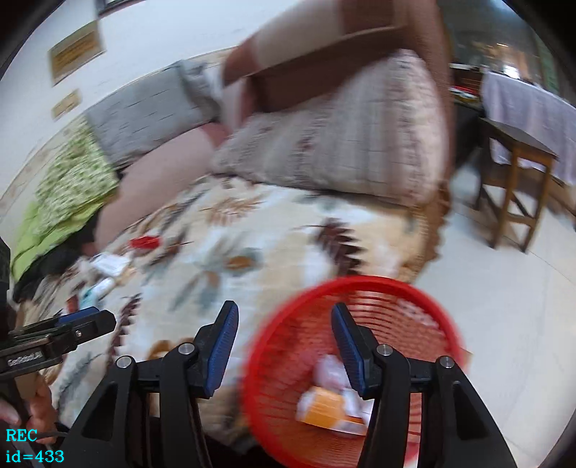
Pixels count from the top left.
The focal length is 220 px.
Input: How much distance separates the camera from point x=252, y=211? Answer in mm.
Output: Estimated at 446 mm.
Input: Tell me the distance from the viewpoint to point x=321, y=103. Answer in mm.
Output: It's roughly 514 mm from the lens.
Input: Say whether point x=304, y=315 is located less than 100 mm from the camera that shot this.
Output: No
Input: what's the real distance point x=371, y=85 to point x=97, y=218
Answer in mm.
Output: Just about 948 mm.
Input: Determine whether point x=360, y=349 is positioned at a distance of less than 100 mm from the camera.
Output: Yes
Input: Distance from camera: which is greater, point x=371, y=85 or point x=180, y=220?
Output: Point x=180, y=220 is further.
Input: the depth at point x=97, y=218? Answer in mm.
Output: I'd estimate 614 mm.
